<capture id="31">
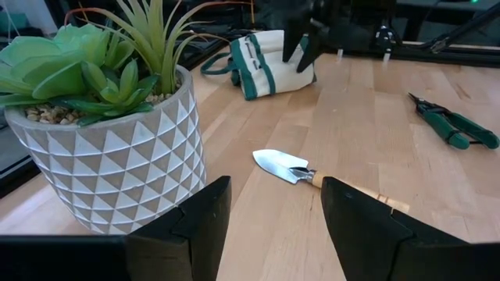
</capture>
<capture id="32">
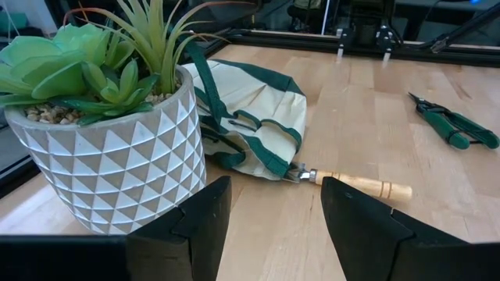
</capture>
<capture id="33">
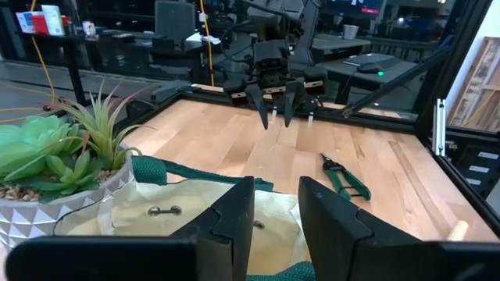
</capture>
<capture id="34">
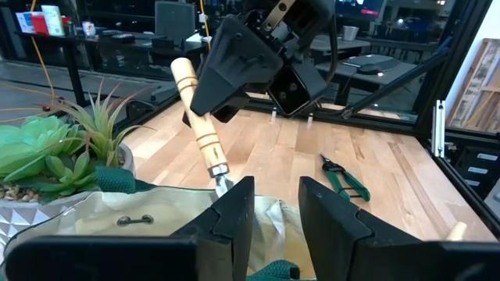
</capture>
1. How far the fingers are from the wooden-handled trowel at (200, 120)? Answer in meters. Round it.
Approximately 0.10 meters.
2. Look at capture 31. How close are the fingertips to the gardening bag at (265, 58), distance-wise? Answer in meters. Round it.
Approximately 0.36 meters.
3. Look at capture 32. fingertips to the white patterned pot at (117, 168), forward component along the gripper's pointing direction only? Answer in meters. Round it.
Approximately 0.06 meters.
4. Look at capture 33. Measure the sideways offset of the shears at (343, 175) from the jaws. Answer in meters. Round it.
0.17 meters to the right.
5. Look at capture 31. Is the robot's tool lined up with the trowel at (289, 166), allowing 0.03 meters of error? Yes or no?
No.
